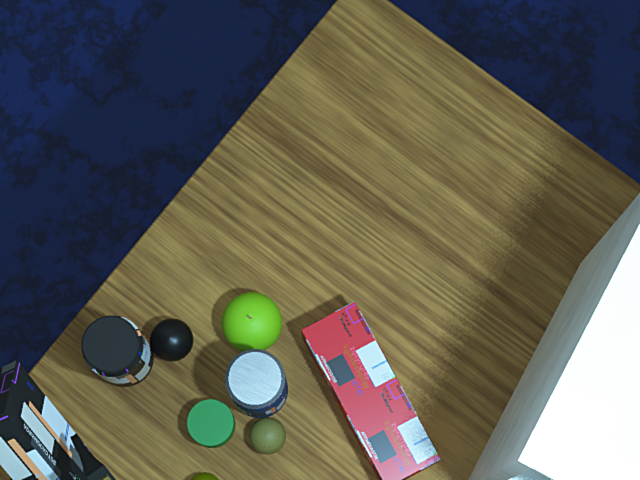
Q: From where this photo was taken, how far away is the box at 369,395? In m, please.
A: 1.69
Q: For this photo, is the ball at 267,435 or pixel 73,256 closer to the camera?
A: ball at 267,435
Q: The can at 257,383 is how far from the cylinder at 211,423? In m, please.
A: 0.11
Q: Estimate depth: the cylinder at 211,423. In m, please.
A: 1.73
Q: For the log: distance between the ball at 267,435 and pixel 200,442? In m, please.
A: 0.08
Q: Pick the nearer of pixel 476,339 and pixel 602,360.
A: pixel 602,360
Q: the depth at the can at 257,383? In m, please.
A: 1.65
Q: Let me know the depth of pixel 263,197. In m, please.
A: 1.82
